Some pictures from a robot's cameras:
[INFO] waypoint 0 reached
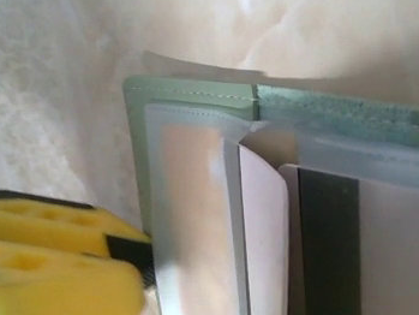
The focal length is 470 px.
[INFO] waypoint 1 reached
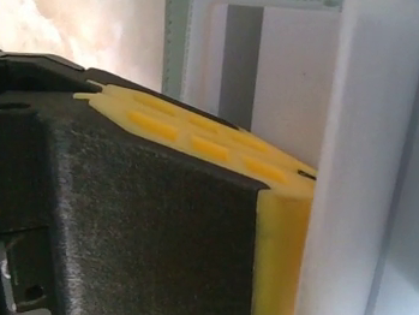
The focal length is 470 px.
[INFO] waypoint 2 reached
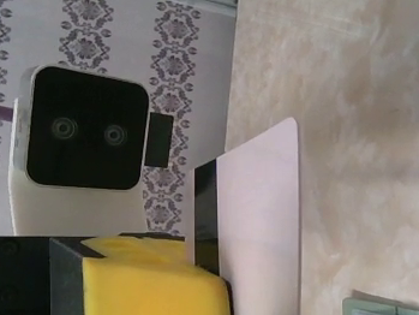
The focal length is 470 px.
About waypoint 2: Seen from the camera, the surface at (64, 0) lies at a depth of 74.9 cm.
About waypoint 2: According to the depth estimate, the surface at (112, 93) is 18.3 cm from the camera.
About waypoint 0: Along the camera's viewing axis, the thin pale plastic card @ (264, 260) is 9.7 cm out.
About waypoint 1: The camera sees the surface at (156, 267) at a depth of 8.3 cm.
